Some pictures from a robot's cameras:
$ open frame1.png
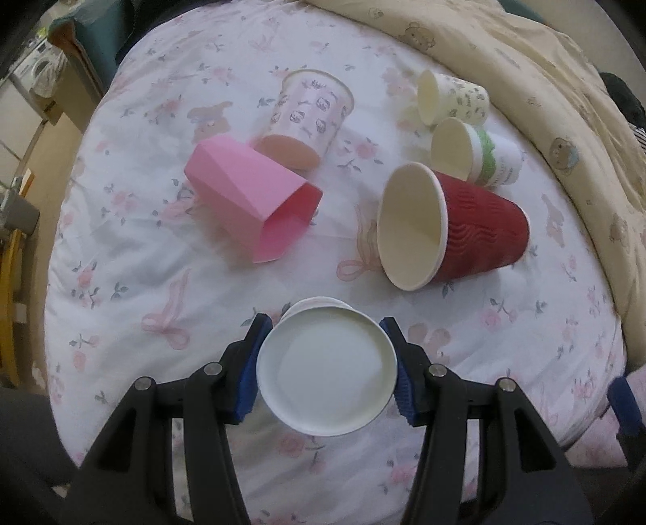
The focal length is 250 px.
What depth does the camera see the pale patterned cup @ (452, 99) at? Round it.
Approximately 8 in.
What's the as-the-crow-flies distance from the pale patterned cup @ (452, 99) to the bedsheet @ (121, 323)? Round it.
Approximately 15 in.
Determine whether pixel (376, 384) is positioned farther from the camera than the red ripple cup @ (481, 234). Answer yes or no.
No
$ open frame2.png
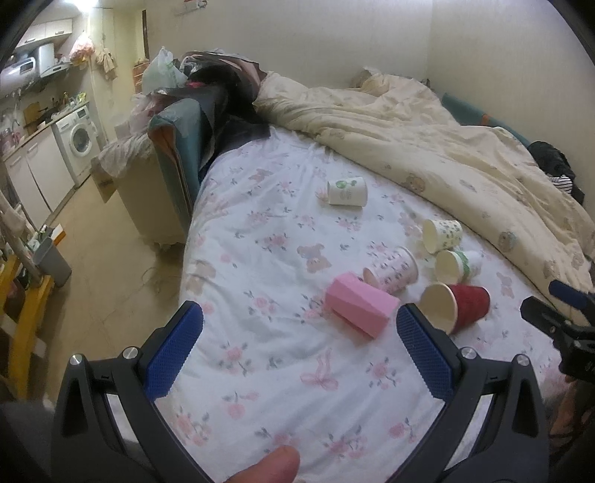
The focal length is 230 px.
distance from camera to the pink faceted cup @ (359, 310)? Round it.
Looks like 11 in.
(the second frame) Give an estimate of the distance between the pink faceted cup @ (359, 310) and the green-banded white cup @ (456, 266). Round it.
They're about 8 in apart.
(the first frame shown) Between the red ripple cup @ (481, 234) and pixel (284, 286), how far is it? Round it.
It comes to 6 in.
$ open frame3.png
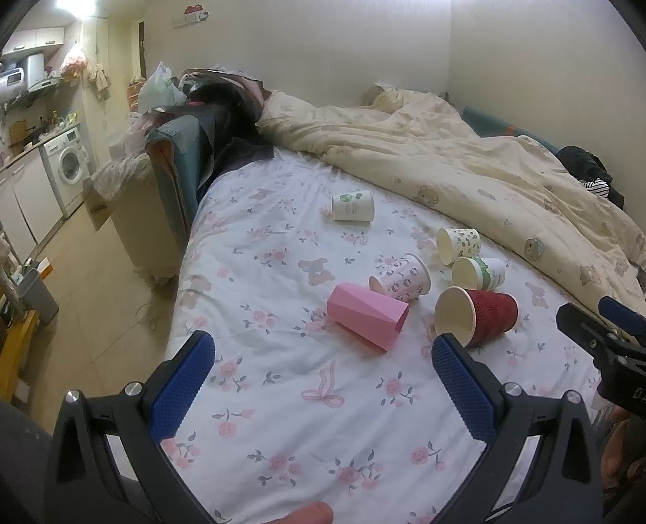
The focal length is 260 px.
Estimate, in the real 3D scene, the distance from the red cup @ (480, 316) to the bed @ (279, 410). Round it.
10 in
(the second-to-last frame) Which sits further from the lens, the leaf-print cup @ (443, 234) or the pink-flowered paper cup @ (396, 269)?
The leaf-print cup, it's more distant.
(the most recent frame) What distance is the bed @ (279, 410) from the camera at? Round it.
10 in from the camera.
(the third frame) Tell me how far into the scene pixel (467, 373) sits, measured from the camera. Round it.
Approximately 3 in.
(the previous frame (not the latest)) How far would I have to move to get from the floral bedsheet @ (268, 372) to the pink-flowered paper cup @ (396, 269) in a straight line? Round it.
My estimate is 9 in.
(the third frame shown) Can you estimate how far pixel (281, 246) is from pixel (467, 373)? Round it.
16 in
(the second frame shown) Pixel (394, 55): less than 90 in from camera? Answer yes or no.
Yes
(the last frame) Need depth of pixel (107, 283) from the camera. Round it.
About 38 in.
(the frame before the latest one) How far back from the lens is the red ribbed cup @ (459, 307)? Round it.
Roughly 10 in from the viewpoint.
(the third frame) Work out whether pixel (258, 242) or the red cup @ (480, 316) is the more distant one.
Pixel (258, 242) is further away.
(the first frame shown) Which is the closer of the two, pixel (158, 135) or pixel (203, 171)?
Pixel (203, 171) is in front.
